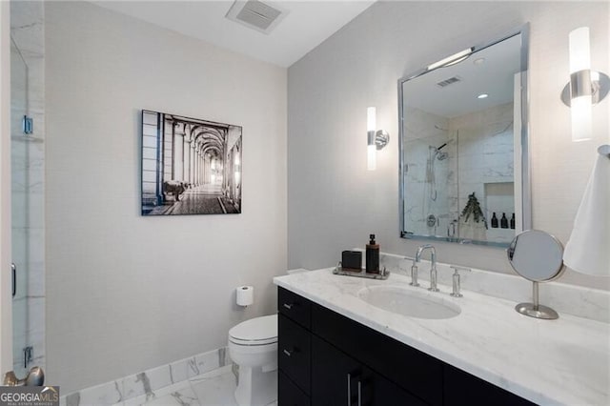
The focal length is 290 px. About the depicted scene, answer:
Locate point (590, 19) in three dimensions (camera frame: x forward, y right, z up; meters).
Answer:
(1.01, 1.00, 0.64)

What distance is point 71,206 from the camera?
1.74m

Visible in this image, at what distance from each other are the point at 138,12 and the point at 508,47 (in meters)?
2.15

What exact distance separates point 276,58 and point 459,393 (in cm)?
250

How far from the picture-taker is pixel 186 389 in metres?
2.00

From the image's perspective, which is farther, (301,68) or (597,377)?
(301,68)

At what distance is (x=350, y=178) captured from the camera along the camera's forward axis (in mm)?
1969

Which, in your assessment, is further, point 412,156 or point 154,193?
point 154,193

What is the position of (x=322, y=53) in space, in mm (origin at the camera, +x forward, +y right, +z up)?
(2213, 135, 1145)

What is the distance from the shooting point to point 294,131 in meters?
2.53

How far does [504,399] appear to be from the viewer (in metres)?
0.68

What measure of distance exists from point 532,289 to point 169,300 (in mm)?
2097

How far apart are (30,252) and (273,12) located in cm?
202

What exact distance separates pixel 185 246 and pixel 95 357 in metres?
0.84

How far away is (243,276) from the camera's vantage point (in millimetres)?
2365

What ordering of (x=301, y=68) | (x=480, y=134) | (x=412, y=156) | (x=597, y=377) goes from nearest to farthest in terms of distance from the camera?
(x=597, y=377) → (x=480, y=134) → (x=412, y=156) → (x=301, y=68)

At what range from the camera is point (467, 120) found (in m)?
1.35

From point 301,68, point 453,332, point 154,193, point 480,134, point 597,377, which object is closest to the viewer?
point 597,377

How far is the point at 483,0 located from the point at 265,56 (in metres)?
1.63

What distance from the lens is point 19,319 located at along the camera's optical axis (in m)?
1.45

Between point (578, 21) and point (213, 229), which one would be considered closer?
point (578, 21)

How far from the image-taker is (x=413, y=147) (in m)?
1.58

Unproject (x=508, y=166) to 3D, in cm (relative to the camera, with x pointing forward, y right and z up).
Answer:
(121, 85, 15)
